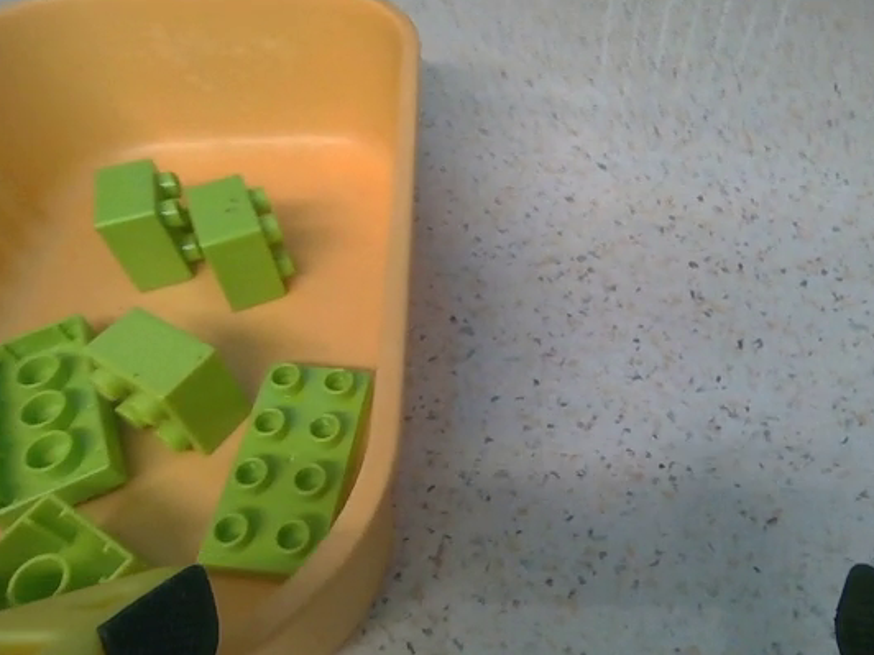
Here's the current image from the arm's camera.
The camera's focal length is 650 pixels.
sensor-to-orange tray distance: 9.9 inches
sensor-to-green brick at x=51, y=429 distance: 7.0 inches
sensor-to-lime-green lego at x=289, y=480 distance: 6.8 inches
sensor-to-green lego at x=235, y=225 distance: 8.0 inches
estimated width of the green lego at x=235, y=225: 1.0 inches
